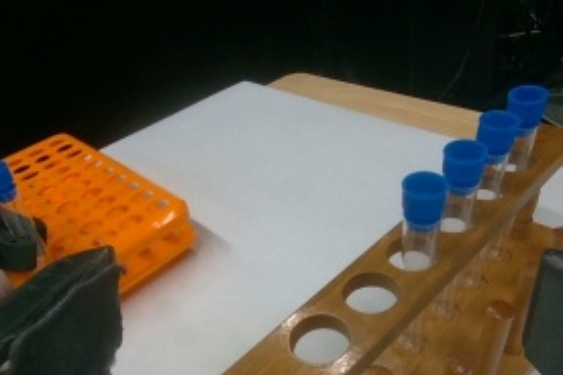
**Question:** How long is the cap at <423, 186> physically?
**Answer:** 2.1 cm

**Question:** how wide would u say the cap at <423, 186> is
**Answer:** 1.4 cm

